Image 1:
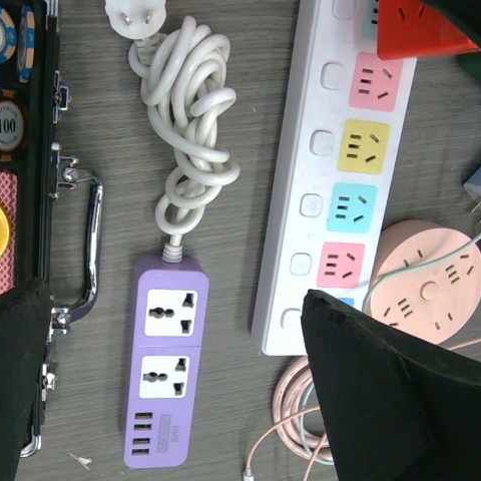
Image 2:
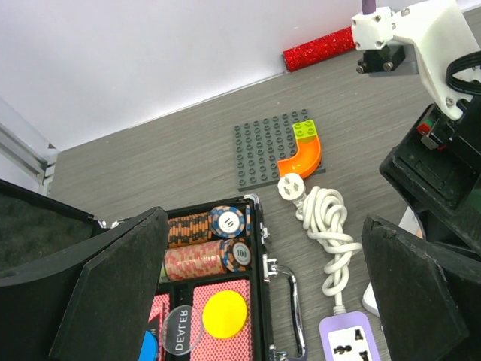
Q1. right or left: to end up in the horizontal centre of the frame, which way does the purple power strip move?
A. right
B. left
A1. B

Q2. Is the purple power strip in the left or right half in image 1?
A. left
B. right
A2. A

